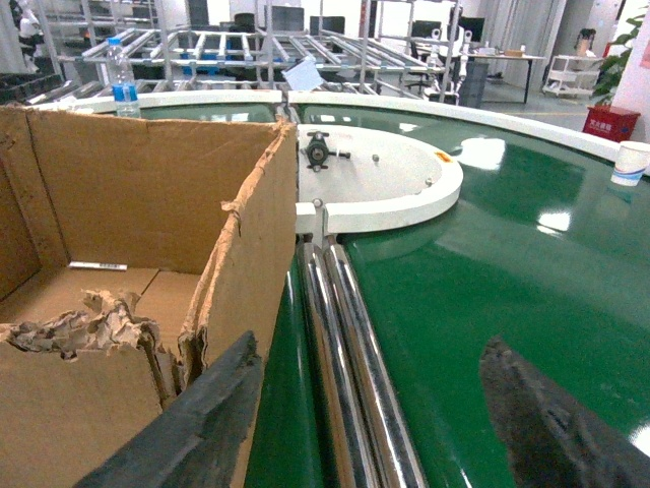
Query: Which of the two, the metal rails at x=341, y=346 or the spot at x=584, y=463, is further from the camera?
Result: It would be the metal rails at x=341, y=346.
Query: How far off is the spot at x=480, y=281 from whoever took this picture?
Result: The depth is 55.0 cm.
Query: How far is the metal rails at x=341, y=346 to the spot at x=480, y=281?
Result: Just about 23.6 cm.
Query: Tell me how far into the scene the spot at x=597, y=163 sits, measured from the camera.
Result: It's 107.5 cm away.
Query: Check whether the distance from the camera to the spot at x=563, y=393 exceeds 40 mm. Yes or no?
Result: yes
